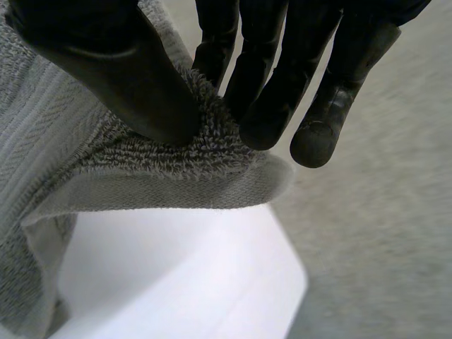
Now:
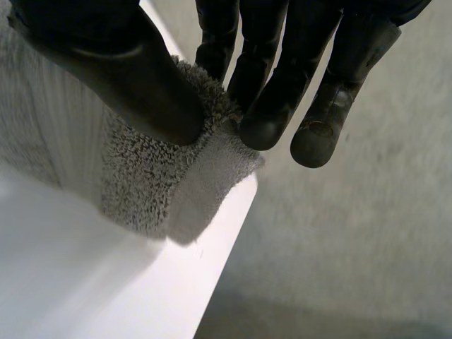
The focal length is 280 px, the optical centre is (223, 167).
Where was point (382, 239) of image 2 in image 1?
out of view
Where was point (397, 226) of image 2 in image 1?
out of view
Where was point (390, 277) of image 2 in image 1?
out of view
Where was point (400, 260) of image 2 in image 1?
out of view
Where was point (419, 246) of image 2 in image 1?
out of view
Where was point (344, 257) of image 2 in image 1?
out of view
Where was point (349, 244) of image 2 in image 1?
out of view
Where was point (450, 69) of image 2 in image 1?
out of view
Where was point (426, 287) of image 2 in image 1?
out of view
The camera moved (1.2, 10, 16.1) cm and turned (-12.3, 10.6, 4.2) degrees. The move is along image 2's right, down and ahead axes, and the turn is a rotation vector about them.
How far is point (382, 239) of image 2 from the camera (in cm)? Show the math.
Match in image 1: out of view, so can't triangulate
Depth ≈ 63.1 cm
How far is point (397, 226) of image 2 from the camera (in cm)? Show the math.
Match in image 1: out of view, so can't triangulate
Depth ≈ 60.5 cm
